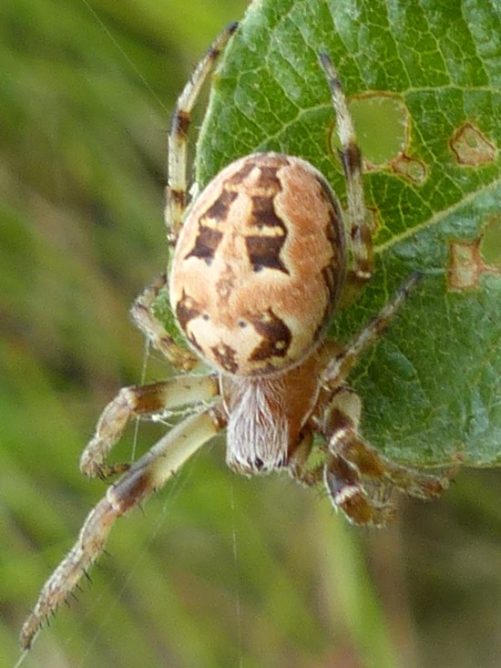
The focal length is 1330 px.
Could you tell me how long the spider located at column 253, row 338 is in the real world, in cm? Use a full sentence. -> At its longest, the spider located at column 253, row 338 measures roughly 2.4 cm.
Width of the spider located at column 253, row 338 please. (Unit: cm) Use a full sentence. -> To fit around the spider located at column 253, row 338, the fingers should spread 1.3 cm.
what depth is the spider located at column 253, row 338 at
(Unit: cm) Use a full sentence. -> The spider located at column 253, row 338 has a depth from the camera of 4.7 cm.
